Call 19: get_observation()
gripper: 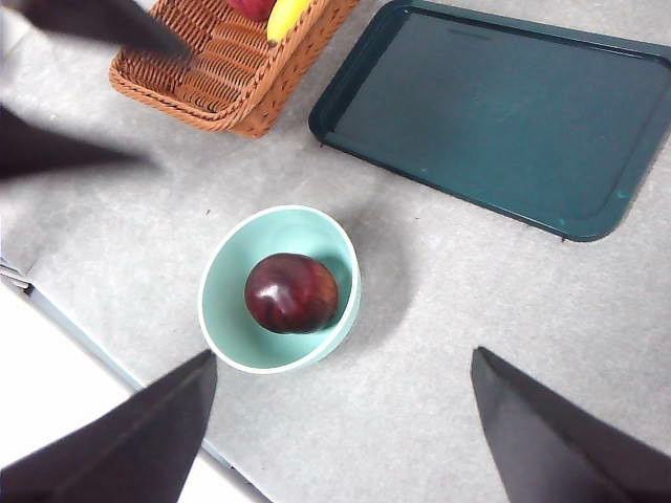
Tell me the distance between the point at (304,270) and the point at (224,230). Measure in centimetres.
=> ~13.6 cm
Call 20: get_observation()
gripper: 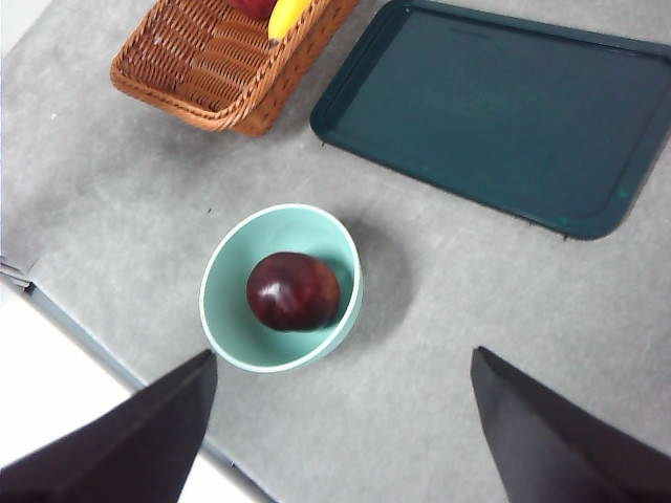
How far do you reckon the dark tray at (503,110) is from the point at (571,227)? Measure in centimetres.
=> It's about 11.1 cm.
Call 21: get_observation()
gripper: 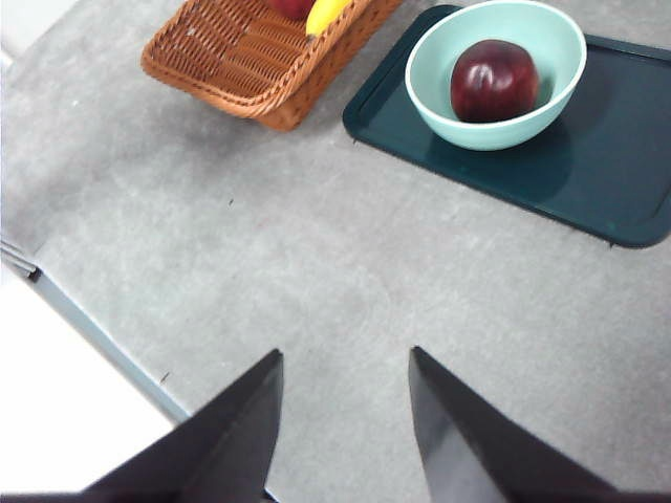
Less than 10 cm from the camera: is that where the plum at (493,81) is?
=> no
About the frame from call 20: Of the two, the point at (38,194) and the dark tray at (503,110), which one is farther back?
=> Farther: the point at (38,194)
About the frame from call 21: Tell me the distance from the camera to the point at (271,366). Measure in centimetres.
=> Around 10.9 cm.
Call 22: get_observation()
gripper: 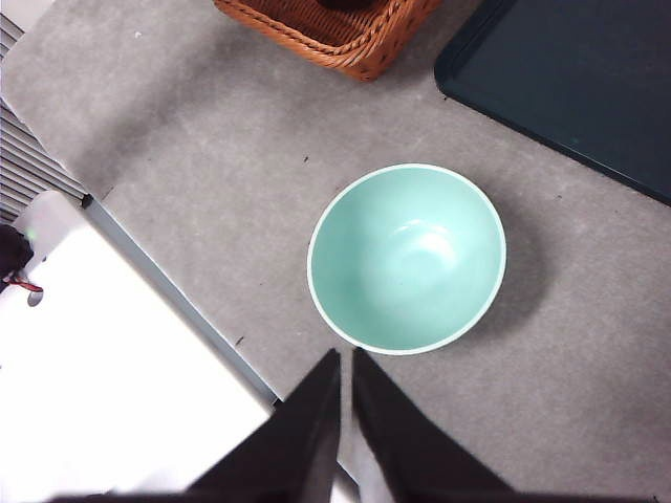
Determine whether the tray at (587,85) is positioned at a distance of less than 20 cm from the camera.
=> no
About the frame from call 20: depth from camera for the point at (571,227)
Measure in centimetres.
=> Looks like 31.6 cm.
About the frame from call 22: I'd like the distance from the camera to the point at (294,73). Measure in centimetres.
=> 43.6 cm or so.
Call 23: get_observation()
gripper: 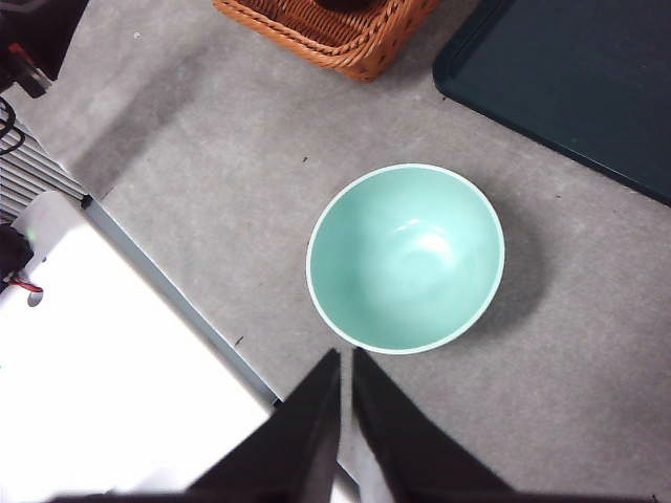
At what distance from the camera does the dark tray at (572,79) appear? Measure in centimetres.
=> The camera is 33.6 cm from the dark tray at (572,79).
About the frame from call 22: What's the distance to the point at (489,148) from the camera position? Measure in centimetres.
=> 34.4 cm, roughly.
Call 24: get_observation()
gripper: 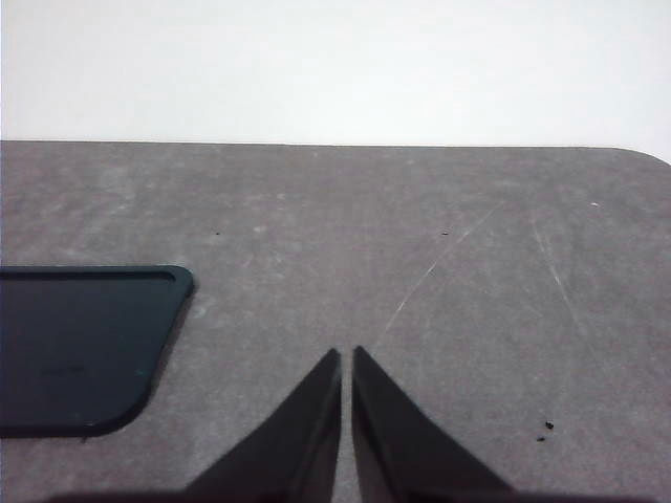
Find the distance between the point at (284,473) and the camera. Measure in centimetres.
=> Roughly 7.1 cm.
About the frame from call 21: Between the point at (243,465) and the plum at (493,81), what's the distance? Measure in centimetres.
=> Close to 30.6 cm.
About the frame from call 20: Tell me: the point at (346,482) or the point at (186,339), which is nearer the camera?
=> The point at (346,482) is in front.
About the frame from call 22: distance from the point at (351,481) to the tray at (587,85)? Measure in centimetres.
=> They're about 31.0 cm apart.
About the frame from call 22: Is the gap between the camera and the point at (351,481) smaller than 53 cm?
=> yes
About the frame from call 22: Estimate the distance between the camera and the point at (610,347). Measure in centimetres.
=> The point at (610,347) sits about 27.4 cm away.
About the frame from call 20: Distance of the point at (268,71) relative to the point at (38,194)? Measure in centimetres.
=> Around 32.7 cm, point to point.
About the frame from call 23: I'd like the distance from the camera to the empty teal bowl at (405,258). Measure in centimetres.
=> Roughly 33.0 cm from the viewpoint.
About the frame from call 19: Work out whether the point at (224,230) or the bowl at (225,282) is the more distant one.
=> Probably the point at (224,230).
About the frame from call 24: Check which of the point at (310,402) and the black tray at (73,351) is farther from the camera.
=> The black tray at (73,351) is the farther one.
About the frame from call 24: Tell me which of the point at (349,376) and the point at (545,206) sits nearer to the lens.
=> Pretty sure it's the point at (349,376).
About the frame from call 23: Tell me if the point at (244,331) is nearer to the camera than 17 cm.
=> no
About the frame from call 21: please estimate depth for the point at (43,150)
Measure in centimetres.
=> 54.7 cm.
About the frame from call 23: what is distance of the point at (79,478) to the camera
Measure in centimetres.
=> Looks like 36.3 cm.
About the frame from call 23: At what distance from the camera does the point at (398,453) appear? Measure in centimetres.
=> It's roughly 7.5 cm from the lens.
